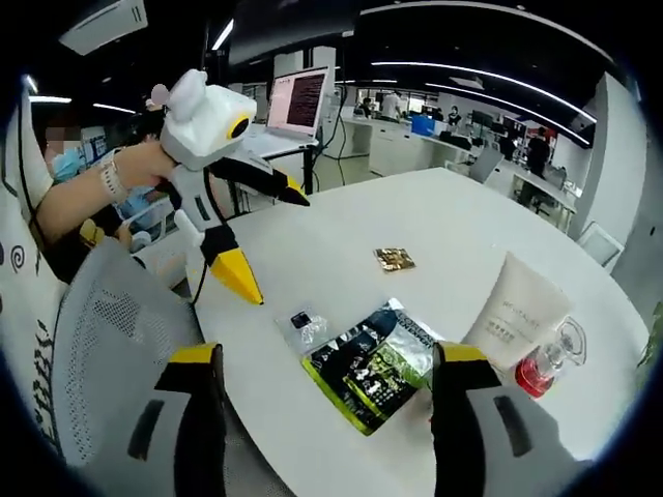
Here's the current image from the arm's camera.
Question: distance from camera to the spot at pixel (165, 200), in m? Use a full sentence.
Answer: The range from the camera to the spot at pixel (165, 200) is 1.09 m.

Question: What's the range from the camera to the spot at pixel (449, 111), in m? Use a full sentence.
Answer: Along the camera's viewing axis, the spot at pixel (449, 111) is 4.06 m out.

Question: I'd like the distance from the camera to the spot at pixel (218, 347). (Unit: m) Use a full sentence.
Answer: From the viewpoint of this photo, the spot at pixel (218, 347) is 0.09 m away.

Question: If I'm looking through this camera, how far away is the spot at pixel (450, 350), in m? Use a full sentence.
Answer: The spot at pixel (450, 350) appears at a camera distance of 0.08 m.

Question: Say the depth of the spot at pixel (483, 122). (Unit: m) Use a full sentence.
Answer: From the lens, the spot at pixel (483, 122) is about 3.41 m away.

Question: Compute the depth of the spot at pixel (346, 157) in camera coordinates. (Unit: m) Use a full sentence.
Answer: The distance from the camera to the spot at pixel (346, 157) is 3.53 m.

Question: Where along the depth axis is the spot at pixel (398, 77), counting from the camera, in m? Use a full sentence.
Answer: The distance from the camera to the spot at pixel (398, 77) is 4.07 m.

